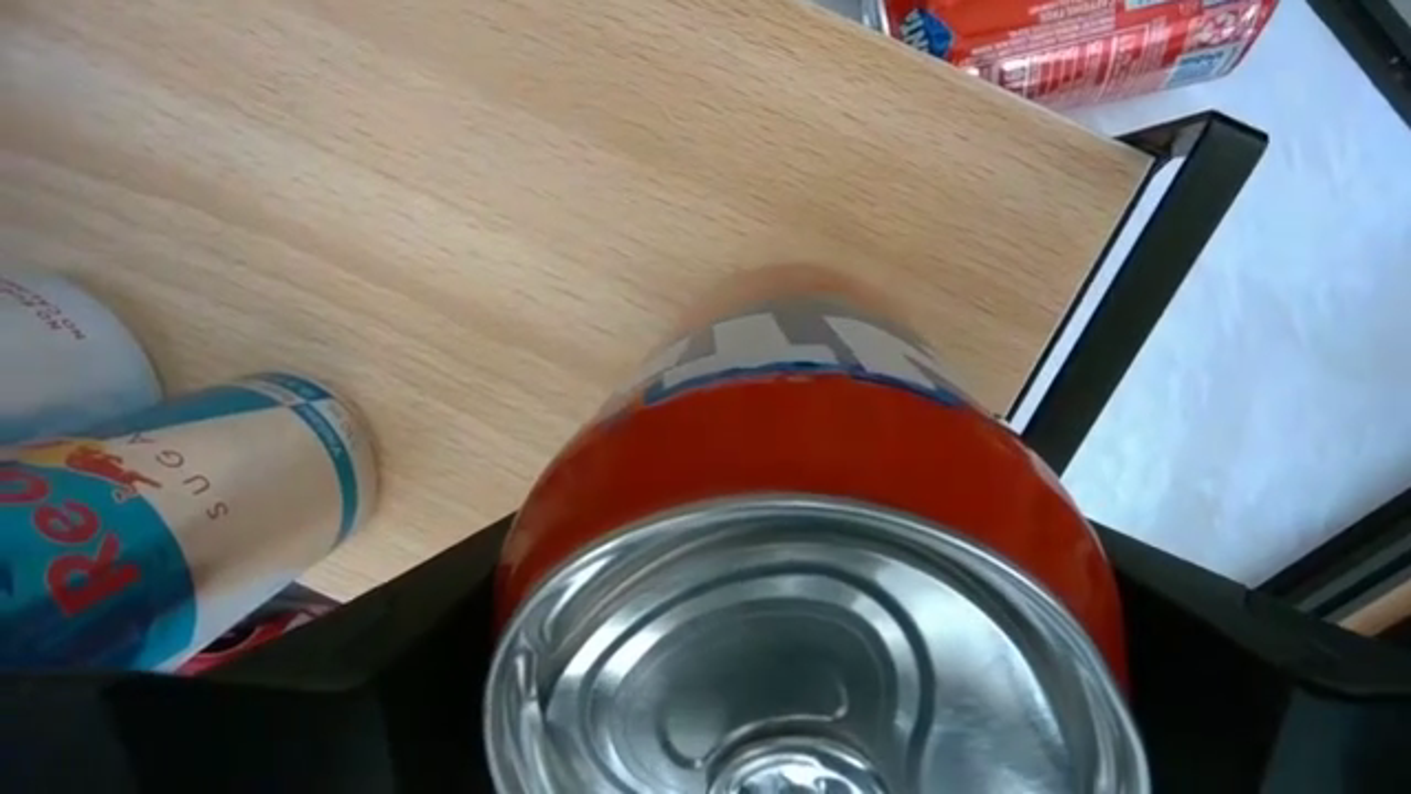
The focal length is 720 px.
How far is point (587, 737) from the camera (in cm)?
6.8
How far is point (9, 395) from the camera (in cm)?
15.3
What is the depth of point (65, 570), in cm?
11.5
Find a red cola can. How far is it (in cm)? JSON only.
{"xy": [805, 587], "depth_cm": 6.4}
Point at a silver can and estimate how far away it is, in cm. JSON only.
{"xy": [785, 642], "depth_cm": 6.5}
